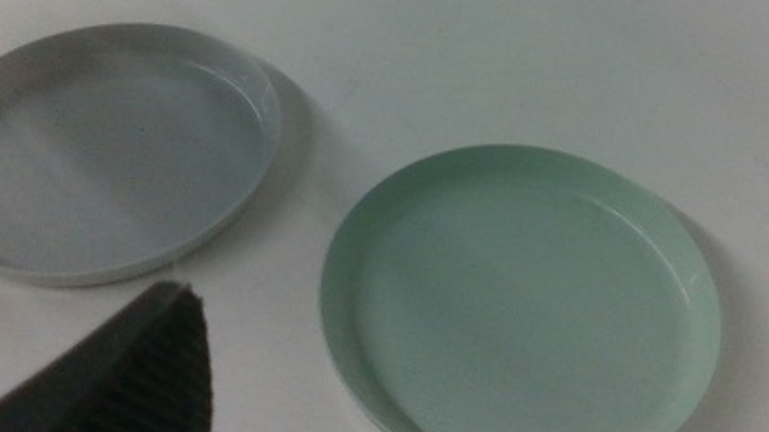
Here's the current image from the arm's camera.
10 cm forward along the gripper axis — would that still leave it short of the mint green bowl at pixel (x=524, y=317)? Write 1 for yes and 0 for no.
1
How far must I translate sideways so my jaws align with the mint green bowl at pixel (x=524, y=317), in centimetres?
For the mint green bowl at pixel (x=524, y=317): 2.6 cm right.
